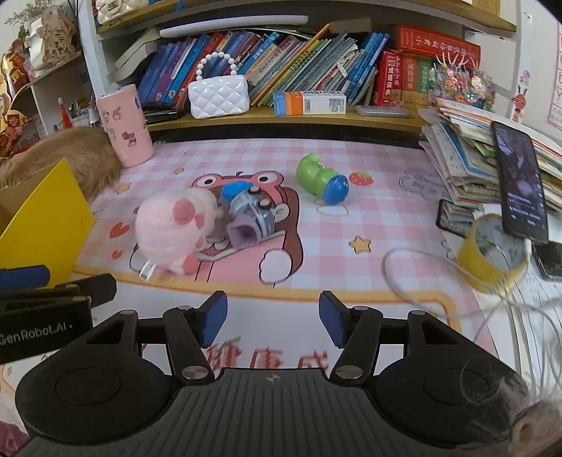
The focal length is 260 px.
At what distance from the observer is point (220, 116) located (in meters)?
0.514

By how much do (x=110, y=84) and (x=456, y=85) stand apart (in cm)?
77.9

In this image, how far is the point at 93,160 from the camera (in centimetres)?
41.5

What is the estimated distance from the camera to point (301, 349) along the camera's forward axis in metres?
0.203

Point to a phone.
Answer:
(520, 186)

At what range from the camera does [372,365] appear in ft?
0.195

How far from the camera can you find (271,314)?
0.755 feet

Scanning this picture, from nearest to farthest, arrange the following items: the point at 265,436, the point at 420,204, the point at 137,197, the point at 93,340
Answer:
the point at 265,436 → the point at 93,340 → the point at 420,204 → the point at 137,197

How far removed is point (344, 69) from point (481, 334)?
0.527 metres

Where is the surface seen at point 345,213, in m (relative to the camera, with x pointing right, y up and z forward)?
(0.095, 0.025, 0.323)

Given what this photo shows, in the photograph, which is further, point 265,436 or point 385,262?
point 385,262

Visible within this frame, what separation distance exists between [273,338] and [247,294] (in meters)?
0.053

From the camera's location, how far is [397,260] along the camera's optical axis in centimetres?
26.1

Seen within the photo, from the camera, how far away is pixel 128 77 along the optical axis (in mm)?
520

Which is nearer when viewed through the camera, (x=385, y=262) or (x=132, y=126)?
(x=385, y=262)

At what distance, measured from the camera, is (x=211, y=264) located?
27.8 cm

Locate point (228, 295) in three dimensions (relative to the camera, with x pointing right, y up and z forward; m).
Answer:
(-0.041, -0.060, 0.248)

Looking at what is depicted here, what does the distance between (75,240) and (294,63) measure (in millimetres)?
524
